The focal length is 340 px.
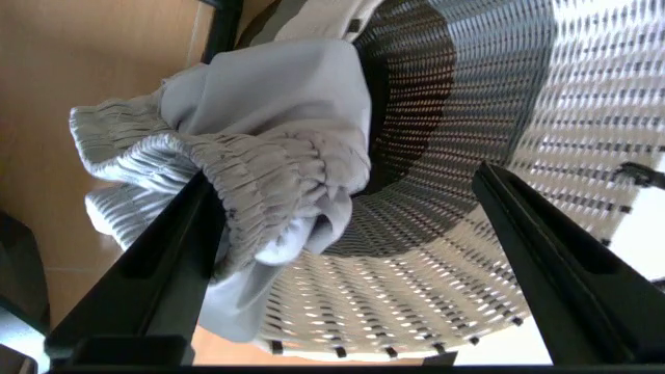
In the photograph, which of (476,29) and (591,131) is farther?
(476,29)

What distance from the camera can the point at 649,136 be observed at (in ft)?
1.087

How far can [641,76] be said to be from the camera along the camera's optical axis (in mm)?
362

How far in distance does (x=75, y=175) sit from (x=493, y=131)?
2.038 ft

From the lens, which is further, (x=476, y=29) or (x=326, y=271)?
(x=476, y=29)

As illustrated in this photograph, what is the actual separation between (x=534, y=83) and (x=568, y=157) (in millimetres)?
132

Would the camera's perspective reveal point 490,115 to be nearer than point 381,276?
No

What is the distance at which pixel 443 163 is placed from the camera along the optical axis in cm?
52.9

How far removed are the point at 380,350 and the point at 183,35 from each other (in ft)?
1.654

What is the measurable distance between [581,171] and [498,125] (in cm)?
14.3

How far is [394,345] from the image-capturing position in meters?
0.241

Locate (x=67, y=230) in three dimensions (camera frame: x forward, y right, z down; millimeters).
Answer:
(522, -417, 65)

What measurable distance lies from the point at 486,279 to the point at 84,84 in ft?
1.857

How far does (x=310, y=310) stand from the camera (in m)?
0.256

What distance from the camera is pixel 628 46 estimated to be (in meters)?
0.379

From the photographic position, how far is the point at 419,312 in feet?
0.937

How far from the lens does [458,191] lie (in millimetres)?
466

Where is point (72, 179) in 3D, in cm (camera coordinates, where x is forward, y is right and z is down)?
(50.1, -39.2, -1.4)

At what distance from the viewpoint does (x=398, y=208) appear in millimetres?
491

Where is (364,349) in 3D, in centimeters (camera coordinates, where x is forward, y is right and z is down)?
(22.9, 2.2, 11.0)

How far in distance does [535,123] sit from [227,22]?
0.469 meters
